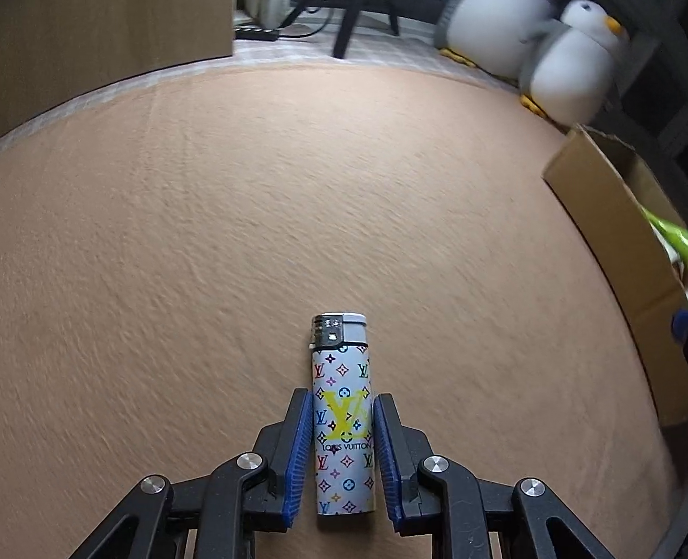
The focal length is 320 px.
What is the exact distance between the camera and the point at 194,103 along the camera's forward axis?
0.700 ft

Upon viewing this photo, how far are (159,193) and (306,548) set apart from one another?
194 mm

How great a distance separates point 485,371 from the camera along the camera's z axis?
144 mm

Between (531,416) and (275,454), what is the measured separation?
13.2 centimetres

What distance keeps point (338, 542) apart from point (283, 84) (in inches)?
12.38

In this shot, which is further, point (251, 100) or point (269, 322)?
point (251, 100)

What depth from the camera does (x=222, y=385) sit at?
0.392 feet

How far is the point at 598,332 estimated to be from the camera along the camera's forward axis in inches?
6.80

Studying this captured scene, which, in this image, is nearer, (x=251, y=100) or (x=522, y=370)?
(x=522, y=370)

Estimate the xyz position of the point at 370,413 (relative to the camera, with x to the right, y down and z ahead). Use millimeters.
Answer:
(10, 50, 115)

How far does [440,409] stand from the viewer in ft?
0.428

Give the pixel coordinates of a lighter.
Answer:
(342, 415)

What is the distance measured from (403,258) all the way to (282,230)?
0.064m

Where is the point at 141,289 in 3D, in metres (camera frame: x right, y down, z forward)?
(-0.097, 0.002, 0.133)

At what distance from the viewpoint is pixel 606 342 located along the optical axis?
0.170 meters

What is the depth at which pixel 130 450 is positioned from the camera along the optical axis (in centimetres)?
9.7

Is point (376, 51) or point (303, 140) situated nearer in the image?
point (303, 140)

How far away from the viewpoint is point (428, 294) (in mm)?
159
